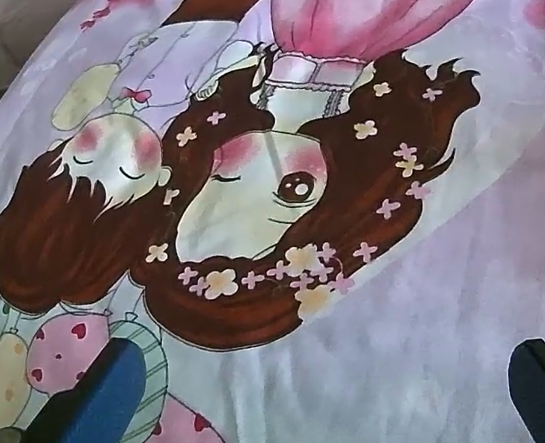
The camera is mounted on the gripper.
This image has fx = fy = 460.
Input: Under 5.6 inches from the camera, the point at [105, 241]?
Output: No
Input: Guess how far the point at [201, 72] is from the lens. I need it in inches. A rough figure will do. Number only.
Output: 12
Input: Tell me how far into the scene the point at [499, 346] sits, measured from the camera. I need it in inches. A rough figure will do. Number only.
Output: 6
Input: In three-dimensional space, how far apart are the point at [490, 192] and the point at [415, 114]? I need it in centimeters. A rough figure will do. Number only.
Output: 6
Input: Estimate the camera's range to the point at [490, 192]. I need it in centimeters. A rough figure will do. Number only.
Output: 20
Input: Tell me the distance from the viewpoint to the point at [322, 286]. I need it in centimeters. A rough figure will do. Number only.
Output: 20
